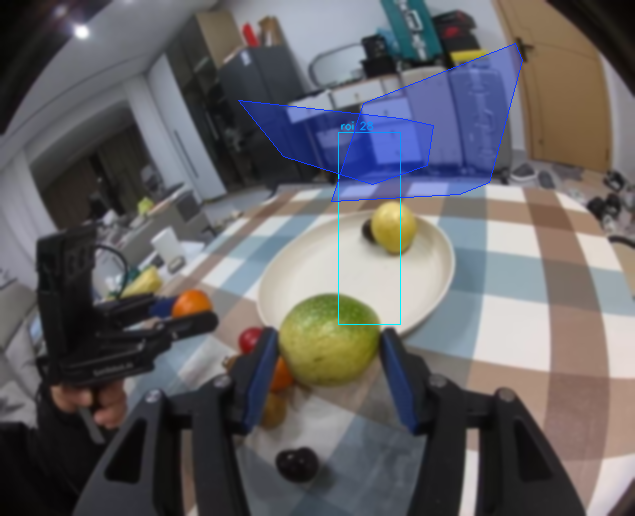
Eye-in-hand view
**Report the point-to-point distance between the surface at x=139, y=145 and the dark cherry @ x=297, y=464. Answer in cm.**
480.4

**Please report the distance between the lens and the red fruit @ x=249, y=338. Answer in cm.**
20.4

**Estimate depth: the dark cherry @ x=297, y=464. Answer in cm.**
11.2

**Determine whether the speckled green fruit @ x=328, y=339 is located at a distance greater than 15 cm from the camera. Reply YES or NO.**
NO

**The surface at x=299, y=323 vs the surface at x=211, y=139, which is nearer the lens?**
surface at x=299, y=323

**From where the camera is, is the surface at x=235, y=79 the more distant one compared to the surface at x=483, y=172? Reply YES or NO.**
YES

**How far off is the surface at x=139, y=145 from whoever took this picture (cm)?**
277.1

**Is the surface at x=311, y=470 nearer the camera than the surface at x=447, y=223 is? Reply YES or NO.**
YES

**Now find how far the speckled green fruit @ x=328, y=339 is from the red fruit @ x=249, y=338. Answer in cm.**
12.8

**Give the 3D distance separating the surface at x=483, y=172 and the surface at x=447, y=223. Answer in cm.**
159.1

